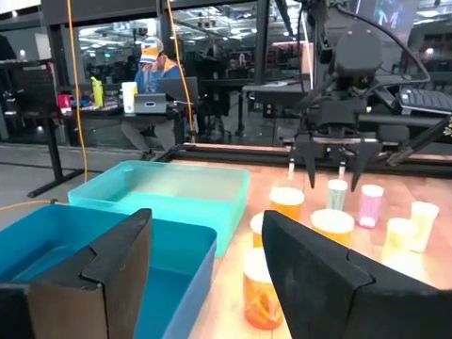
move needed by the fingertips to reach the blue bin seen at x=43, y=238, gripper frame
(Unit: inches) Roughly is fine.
8 inches left, 7 inches down, 11 inches forward.
